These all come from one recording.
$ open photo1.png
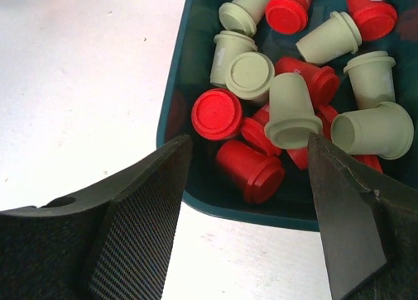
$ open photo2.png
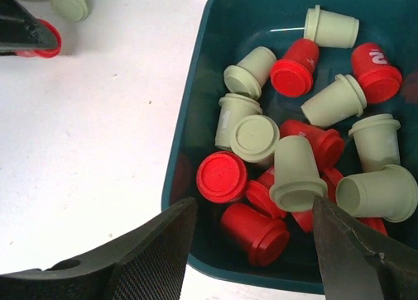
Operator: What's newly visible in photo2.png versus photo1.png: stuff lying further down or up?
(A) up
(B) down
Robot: (A) up
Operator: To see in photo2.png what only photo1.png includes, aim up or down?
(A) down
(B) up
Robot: (A) down
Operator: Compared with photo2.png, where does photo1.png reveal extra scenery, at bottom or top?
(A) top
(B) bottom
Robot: (B) bottom
